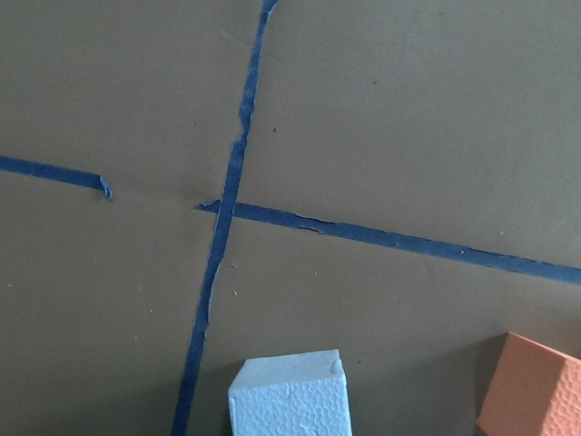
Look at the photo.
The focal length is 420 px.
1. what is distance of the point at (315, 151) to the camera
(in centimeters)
About 27.8 centimeters
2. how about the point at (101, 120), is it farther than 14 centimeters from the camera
Yep
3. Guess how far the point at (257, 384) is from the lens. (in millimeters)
About 216 millimeters
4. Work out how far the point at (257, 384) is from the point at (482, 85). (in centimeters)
About 23.1 centimeters
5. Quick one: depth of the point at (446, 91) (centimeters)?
About 27.6 centimeters
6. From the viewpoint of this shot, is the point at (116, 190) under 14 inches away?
Yep
